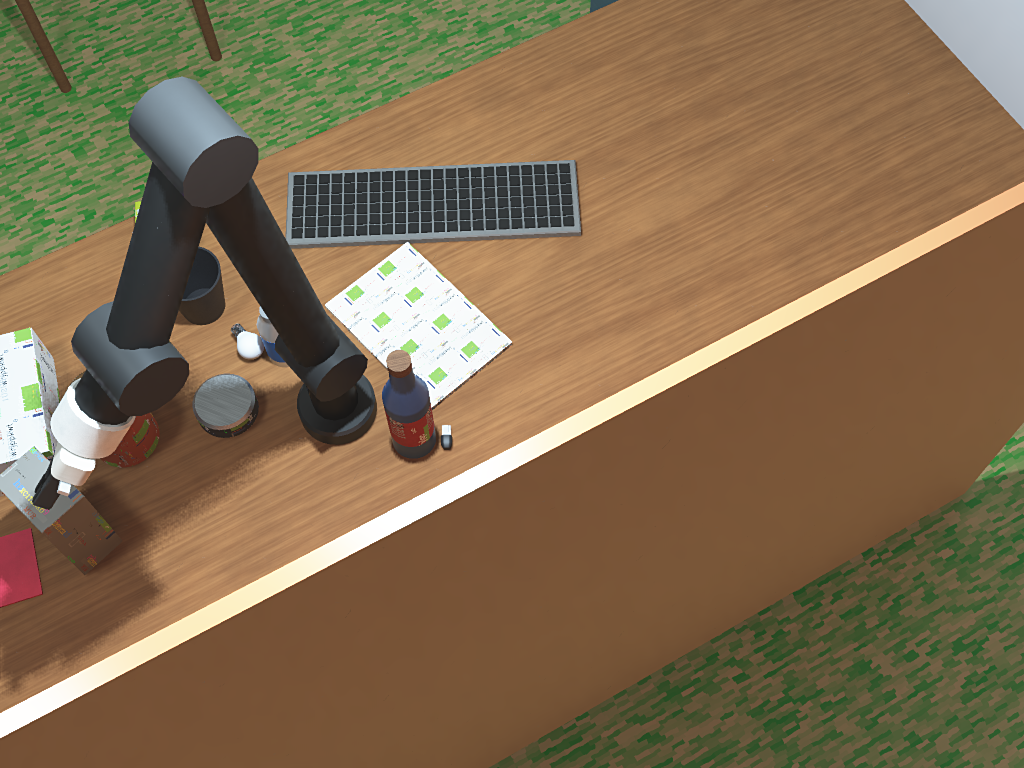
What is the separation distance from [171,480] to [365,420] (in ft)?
0.897

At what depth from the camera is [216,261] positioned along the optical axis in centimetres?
176.3

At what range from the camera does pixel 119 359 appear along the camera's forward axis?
4.078 feet

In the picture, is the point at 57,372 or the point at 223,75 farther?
the point at 223,75

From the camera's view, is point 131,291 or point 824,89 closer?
point 131,291

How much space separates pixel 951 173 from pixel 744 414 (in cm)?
72.2

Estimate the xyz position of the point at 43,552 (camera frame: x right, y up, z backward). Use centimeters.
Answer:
(-61.5, -22.1, -167.5)

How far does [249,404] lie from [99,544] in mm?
265

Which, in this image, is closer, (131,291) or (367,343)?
(131,291)

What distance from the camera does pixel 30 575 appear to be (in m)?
1.657

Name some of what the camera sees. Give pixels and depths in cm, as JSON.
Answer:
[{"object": "keyboard", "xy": [432, 204], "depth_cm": 189.3}, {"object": "book", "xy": [419, 322], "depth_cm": 181.0}]

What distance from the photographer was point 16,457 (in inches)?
64.39

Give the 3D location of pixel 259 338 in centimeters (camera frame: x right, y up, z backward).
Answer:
(-35.2, 6.3, -178.0)

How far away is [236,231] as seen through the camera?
1254 millimetres

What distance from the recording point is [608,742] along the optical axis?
2.464 metres

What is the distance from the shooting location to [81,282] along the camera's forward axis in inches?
73.14

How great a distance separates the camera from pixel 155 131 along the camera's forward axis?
1.130m

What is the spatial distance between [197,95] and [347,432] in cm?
65.5
